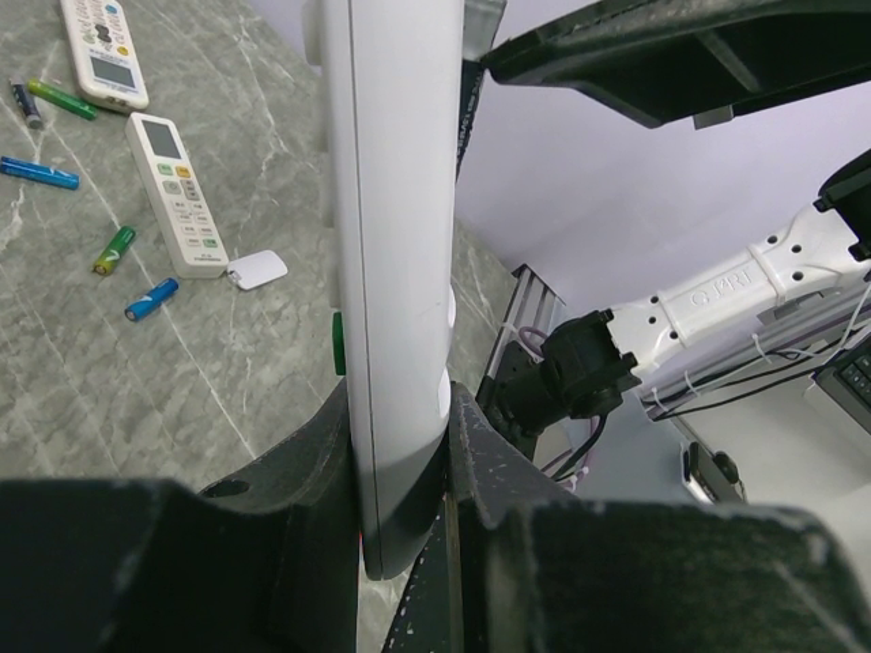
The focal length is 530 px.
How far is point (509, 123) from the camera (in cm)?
69.6
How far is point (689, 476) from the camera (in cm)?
77.0
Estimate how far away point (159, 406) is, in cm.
33.5
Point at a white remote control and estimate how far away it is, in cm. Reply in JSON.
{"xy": [198, 255], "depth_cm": 39.2}
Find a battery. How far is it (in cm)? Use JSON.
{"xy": [104, 265], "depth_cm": 35.0}
